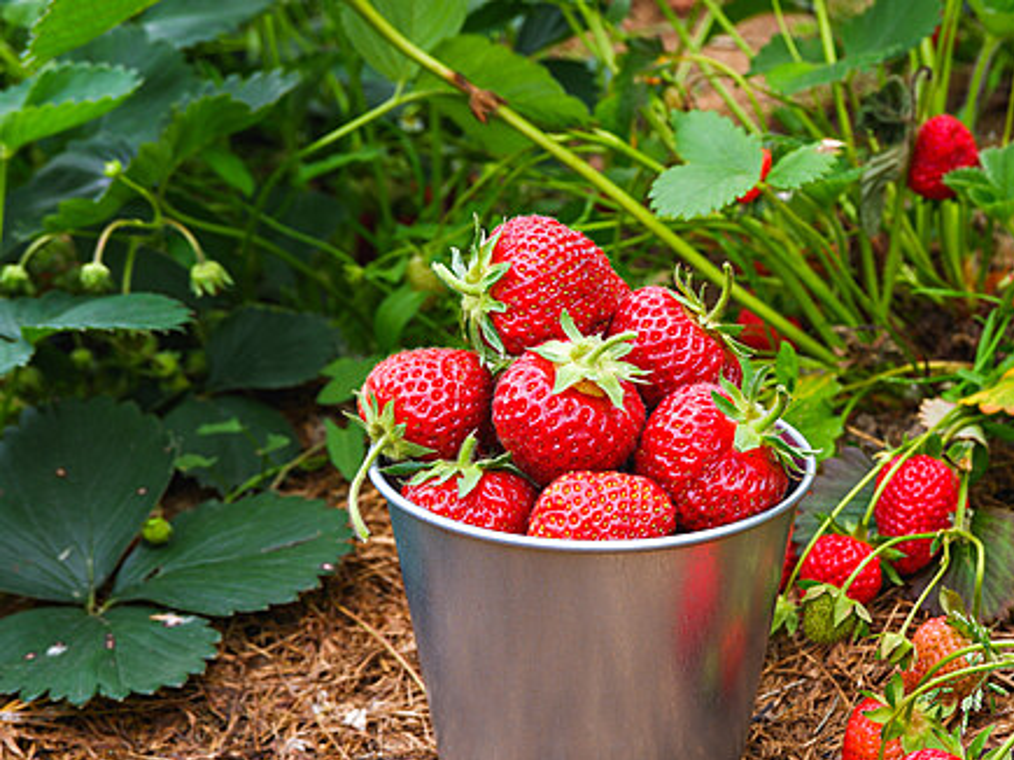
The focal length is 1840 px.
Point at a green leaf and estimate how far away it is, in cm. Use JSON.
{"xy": [238, 556], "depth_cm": 57.5}
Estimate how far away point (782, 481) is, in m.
0.454
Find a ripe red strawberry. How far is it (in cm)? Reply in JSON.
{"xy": [532, 285], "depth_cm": 45.4}
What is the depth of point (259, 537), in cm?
58.2
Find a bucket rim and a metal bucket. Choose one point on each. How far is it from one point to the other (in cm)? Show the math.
Bucket rim: at (607, 546), depth ≈ 42.4 cm
Metal bucket: at (590, 679), depth ≈ 44.9 cm
Difference in the image plane ≈ 3.4 cm
Depth difference = 44.9 - 42.4 = 2.5 cm
Total distance = sqrt(difference in the image plane^2 + depth difference^2) = sqrt(3.4^2 + 2.5^2) = 4.2 cm
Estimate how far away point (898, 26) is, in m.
0.593
